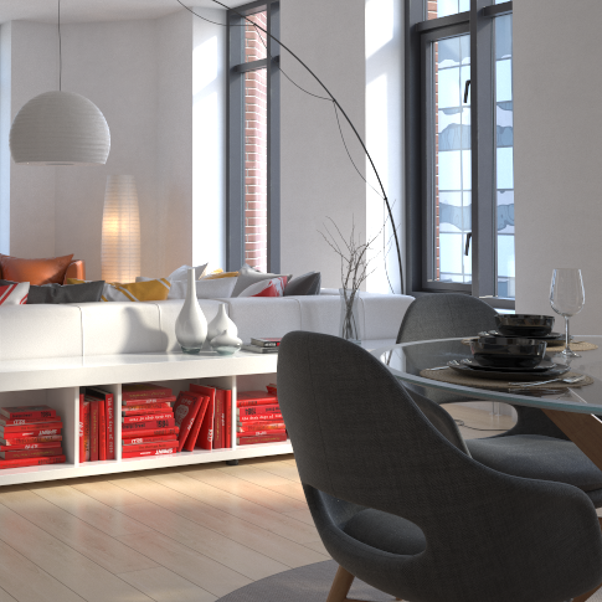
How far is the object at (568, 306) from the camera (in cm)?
279.4
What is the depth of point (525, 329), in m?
3.04
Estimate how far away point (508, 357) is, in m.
2.37
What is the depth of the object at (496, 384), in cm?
240.3
